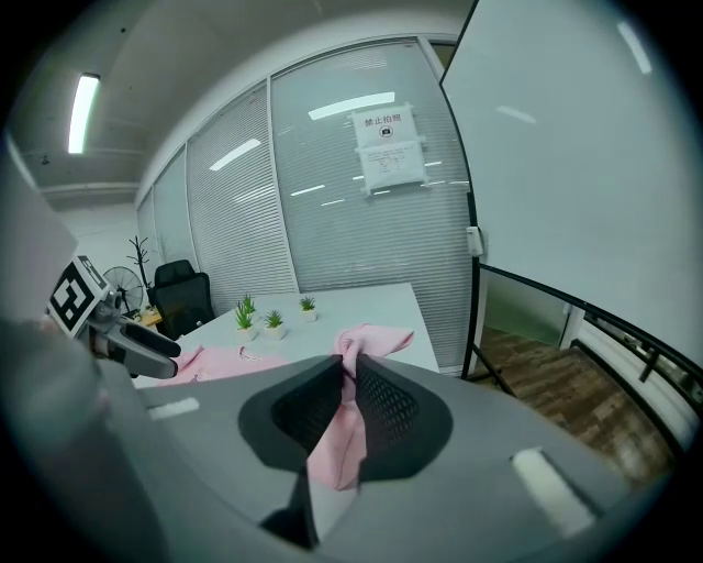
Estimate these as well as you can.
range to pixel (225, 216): 41.4 in
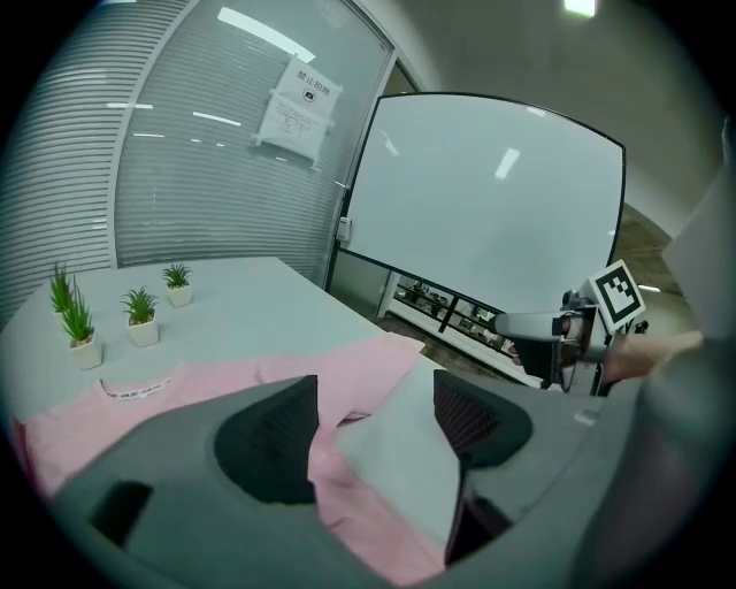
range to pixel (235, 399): 1.8 in
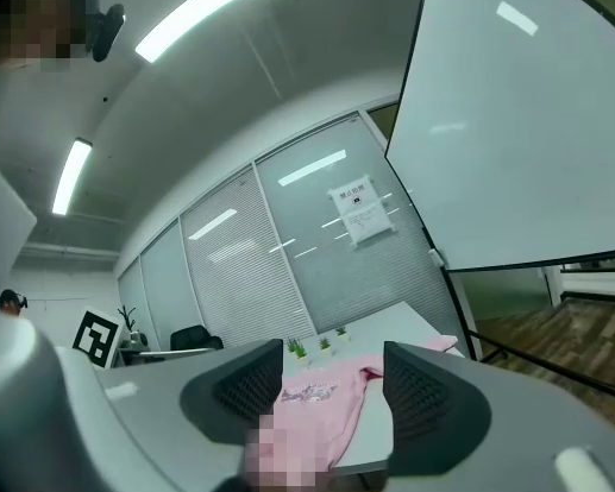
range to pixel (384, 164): 50.6 in
